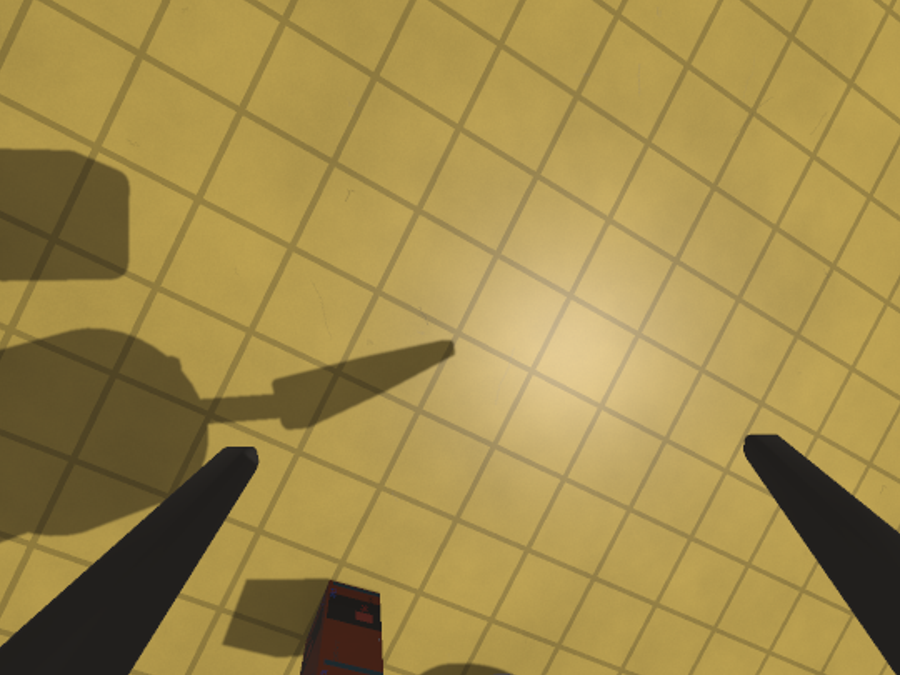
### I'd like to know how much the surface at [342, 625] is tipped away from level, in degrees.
about 90 degrees

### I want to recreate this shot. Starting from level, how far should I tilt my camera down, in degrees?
about 82 degrees

